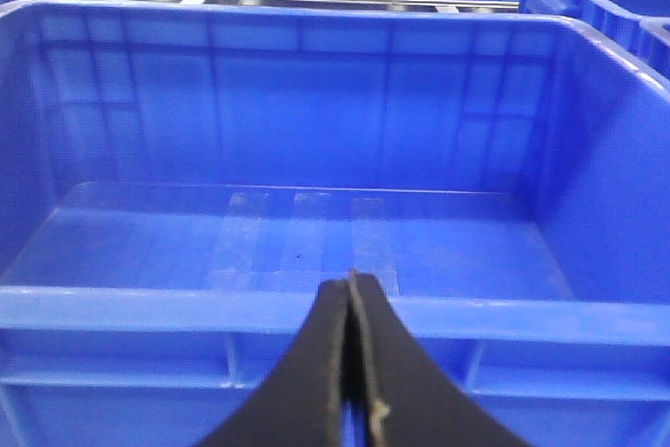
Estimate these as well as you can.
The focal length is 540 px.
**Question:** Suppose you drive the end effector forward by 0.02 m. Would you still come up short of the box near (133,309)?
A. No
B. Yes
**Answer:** B. Yes

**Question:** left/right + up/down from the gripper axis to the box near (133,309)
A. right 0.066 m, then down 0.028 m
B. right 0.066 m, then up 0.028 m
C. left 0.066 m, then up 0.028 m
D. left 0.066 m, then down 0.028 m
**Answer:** D. left 0.066 m, then down 0.028 m

